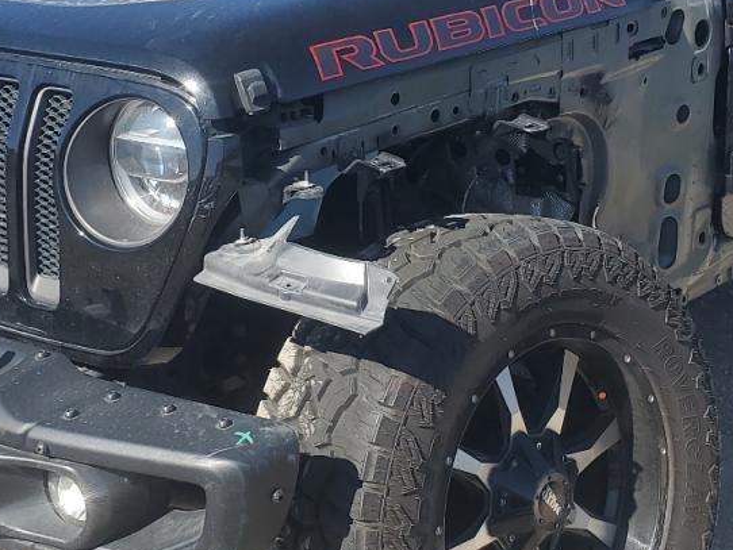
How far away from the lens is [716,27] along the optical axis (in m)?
3.37

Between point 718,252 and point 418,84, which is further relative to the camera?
point 718,252

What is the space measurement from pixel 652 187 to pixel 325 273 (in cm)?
140

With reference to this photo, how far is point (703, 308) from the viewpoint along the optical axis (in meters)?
5.10

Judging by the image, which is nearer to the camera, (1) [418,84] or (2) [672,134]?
(1) [418,84]

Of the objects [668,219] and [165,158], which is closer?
[165,158]

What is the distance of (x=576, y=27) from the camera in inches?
116

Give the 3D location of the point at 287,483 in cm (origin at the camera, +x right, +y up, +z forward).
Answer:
(-13, -33, 219)

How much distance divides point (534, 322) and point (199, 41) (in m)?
0.81

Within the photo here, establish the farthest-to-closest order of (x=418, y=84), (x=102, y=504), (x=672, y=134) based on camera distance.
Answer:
1. (x=672, y=134)
2. (x=418, y=84)
3. (x=102, y=504)

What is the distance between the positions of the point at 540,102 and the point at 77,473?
4.31ft

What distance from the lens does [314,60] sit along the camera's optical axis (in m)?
2.43

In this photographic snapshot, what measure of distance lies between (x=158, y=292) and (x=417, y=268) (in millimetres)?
460

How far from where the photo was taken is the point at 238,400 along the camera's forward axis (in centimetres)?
296

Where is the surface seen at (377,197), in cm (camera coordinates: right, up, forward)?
(2, 16, 278)

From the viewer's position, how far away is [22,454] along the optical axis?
2.26 m

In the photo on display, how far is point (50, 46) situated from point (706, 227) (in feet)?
6.24

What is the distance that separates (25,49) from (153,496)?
2.87 feet

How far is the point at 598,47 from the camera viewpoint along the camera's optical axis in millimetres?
3030

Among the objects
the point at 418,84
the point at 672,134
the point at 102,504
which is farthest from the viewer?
the point at 672,134

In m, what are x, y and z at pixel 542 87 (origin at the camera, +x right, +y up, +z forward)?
(0.39, 0.41, 2.92)

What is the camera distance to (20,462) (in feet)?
7.42

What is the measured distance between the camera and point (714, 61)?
3.40m
